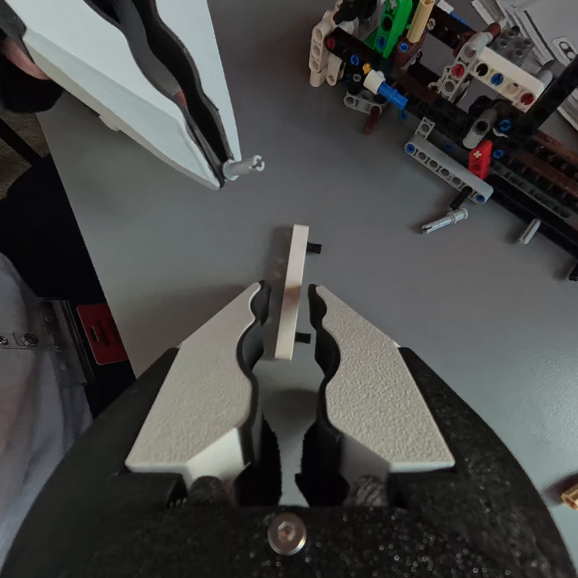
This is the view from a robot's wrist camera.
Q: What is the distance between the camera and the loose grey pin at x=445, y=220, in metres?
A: 0.171 m.
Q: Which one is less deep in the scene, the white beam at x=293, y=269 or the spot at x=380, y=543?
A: The closer one is the spot at x=380, y=543.
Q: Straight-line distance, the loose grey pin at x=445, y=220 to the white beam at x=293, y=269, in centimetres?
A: Approximately 8.8 cm.
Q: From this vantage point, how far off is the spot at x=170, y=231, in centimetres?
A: Its depth is about 17.0 cm.
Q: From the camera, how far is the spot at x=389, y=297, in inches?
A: It's roughly 6.4 in from the lens.
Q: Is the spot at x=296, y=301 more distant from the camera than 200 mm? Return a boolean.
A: False
